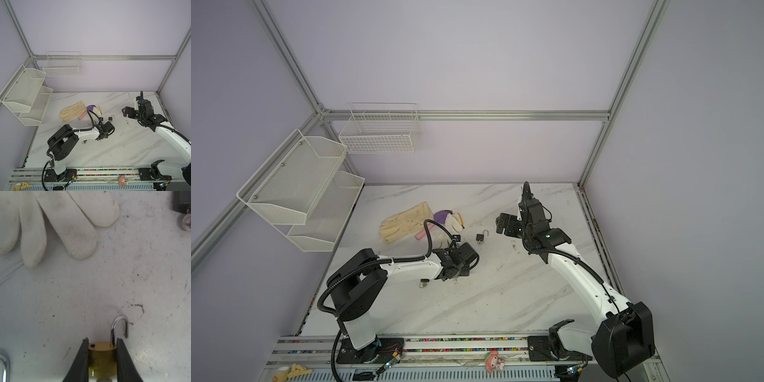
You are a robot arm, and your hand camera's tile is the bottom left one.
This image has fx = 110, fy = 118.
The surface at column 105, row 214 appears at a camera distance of 10.2 centimetres.
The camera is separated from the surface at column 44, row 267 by 11.0 centimetres.
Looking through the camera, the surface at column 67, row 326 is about 10.7 centimetres away.
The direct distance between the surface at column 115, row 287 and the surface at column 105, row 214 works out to 6.6 centimetres.
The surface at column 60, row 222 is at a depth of 10.1 centimetres.
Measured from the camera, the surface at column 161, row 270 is 10.1 centimetres away.
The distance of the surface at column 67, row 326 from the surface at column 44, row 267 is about 5.9 centimetres.
